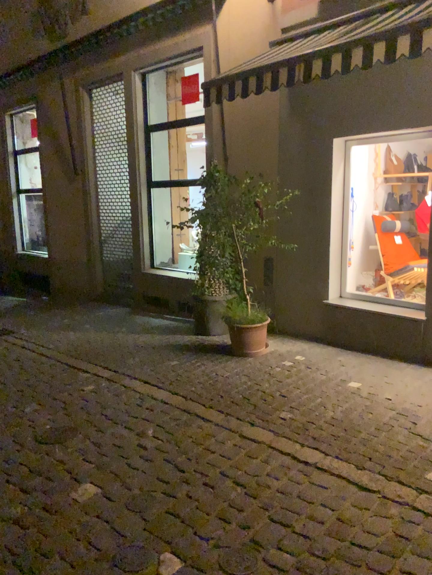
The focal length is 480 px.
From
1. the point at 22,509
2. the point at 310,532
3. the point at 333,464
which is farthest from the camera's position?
the point at 333,464

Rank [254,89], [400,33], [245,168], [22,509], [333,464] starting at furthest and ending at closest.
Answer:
[245,168]
[254,89]
[400,33]
[333,464]
[22,509]

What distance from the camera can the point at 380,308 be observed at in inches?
192

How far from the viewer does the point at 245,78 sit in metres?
4.13

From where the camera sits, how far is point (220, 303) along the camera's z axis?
5.00 metres

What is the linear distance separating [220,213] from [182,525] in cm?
290

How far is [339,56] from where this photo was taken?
3.43m

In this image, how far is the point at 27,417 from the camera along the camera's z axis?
12.2 feet

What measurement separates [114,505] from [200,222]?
2723 millimetres

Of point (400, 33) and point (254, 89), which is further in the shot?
point (254, 89)

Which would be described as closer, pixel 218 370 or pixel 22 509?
pixel 22 509

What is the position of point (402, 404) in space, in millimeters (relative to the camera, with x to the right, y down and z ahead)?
(1433, 942, 3654)

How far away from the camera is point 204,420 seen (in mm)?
3633

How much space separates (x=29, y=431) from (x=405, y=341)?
11.3 feet

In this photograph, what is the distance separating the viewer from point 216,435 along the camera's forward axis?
3.38m

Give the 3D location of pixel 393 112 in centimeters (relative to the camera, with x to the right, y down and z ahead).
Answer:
(169, -160, 452)

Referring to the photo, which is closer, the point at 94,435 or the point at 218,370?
the point at 94,435

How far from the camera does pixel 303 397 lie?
12.9 ft

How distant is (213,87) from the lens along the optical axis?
448 centimetres

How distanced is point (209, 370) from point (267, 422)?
3.92ft

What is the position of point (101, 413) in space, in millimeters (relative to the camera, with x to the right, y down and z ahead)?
(-901, 1048, 3789)

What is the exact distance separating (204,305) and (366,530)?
293cm

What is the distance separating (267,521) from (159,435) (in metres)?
1.16
